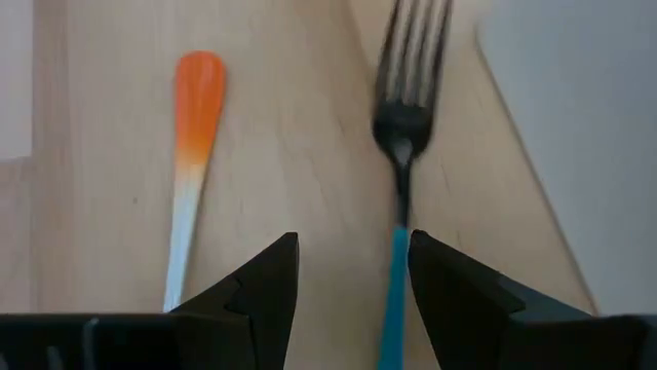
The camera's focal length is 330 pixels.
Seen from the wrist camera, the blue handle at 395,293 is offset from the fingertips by 1.5 centimeters to the right.
